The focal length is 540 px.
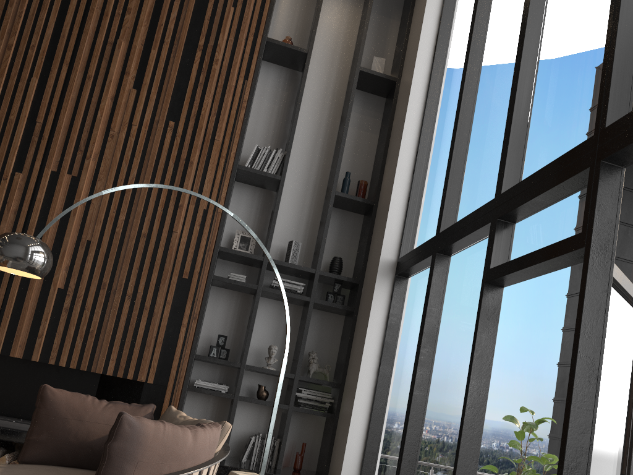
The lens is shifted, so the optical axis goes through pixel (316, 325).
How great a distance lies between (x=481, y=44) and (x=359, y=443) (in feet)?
11.1

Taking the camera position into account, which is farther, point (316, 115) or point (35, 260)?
point (316, 115)

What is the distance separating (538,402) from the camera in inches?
868

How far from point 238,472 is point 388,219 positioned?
102 inches

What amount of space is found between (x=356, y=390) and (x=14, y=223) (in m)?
3.22

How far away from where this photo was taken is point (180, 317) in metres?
4.73

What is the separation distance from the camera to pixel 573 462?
7.15 feet

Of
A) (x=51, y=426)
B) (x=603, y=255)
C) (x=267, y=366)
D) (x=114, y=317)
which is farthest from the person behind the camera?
(x=267, y=366)

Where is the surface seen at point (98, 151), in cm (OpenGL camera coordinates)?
(-190, 152, -473)

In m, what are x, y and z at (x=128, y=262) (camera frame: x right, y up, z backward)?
(-1.62, 0.54, -4.66)

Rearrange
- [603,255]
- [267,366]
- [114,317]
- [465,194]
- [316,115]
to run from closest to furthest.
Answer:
1. [603,255]
2. [465,194]
3. [114,317]
4. [267,366]
5. [316,115]

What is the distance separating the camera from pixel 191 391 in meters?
5.16

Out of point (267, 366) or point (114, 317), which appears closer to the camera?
point (114, 317)

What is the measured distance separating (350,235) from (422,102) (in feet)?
4.72

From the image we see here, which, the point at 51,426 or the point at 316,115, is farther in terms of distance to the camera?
the point at 316,115

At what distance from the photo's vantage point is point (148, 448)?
2590mm

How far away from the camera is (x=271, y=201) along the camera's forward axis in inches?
217

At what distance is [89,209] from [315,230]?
215 cm

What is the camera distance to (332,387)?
532 centimetres

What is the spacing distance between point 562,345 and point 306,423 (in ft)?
10.6

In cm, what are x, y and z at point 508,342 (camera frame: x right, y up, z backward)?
(827, -75, -2330)

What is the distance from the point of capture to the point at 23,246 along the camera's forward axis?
9.50 feet

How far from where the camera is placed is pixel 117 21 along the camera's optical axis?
488 centimetres
